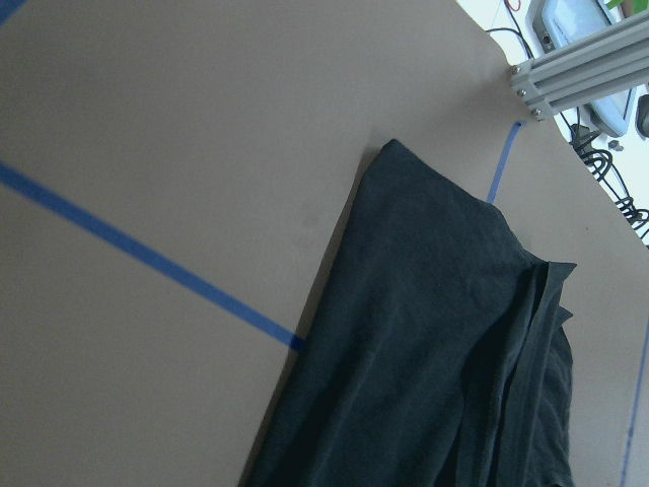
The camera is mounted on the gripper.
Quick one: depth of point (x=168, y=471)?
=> Close to 0.275 m.
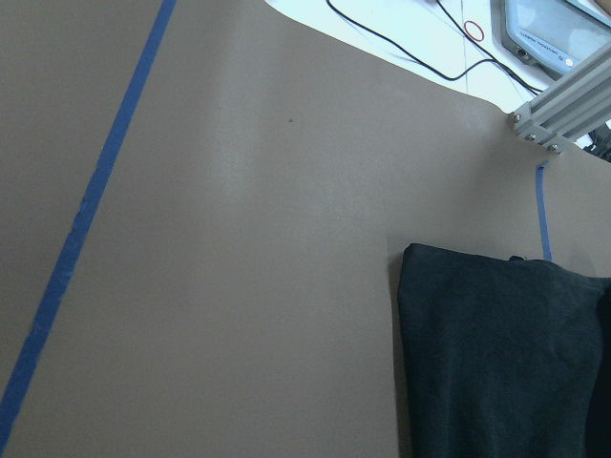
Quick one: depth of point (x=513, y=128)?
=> Close to 0.482 m.
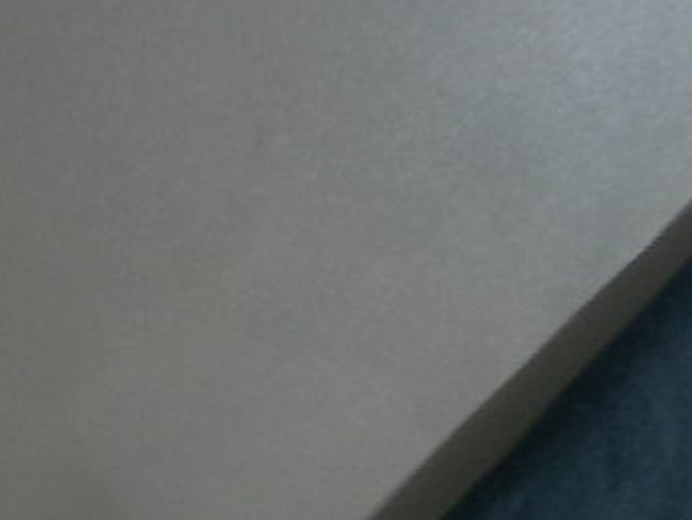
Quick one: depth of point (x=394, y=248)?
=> Close to 0.163 m.
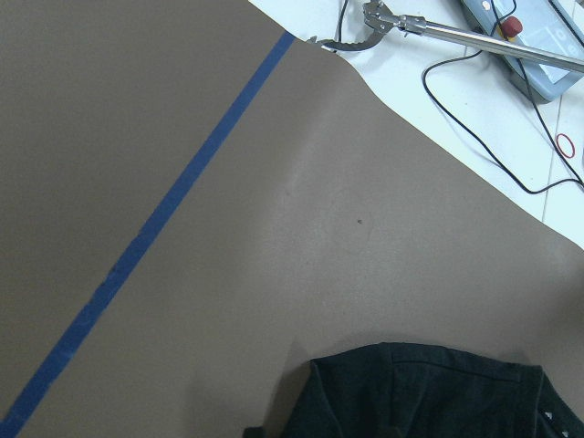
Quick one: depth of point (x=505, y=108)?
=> Close to 0.623 m.
